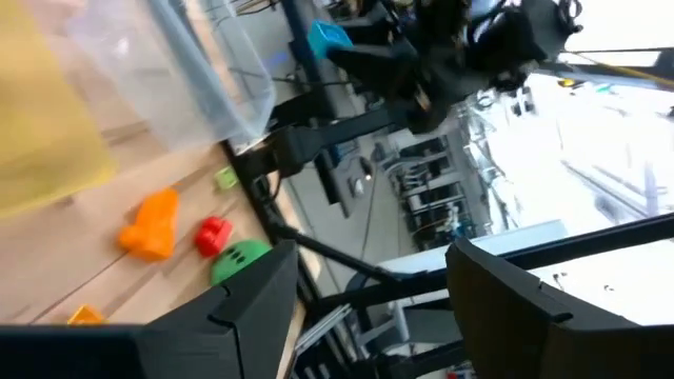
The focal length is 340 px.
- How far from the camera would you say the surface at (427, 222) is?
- about 206.3 inches
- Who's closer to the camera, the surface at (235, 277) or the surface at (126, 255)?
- the surface at (235, 277)
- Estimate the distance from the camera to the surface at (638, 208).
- about 129.1 inches
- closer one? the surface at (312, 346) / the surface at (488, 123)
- the surface at (312, 346)
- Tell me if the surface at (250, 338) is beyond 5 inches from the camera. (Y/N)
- N
